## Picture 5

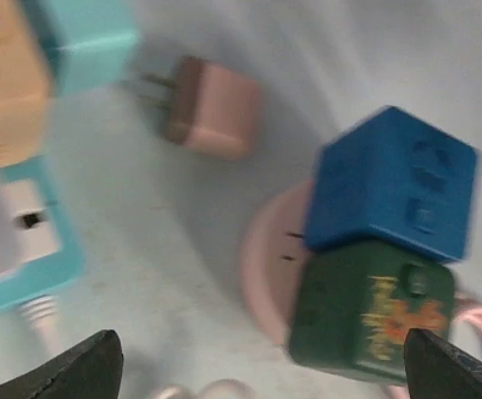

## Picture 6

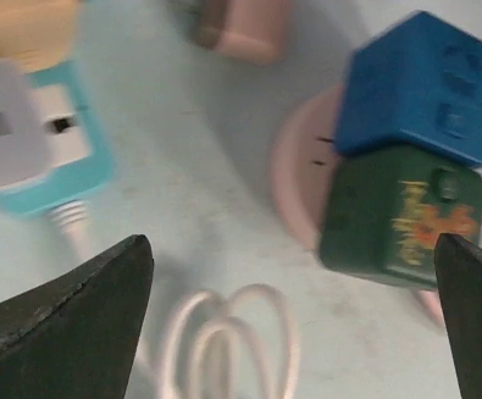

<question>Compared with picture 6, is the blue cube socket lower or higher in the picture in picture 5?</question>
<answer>lower</answer>
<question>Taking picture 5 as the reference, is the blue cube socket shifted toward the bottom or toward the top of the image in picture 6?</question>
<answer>toward the top</answer>
